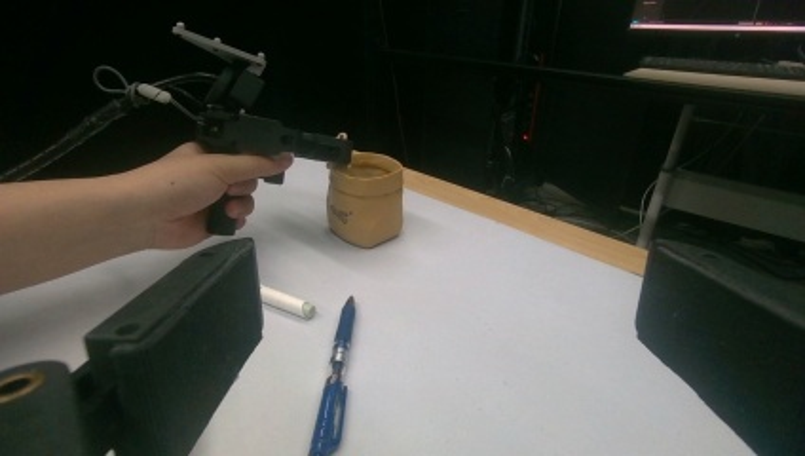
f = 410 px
range to the cup:
0.395 m.
range to the pen seen at x=327, y=430:
0.232 m.
estimated width of the cup:
0.075 m.
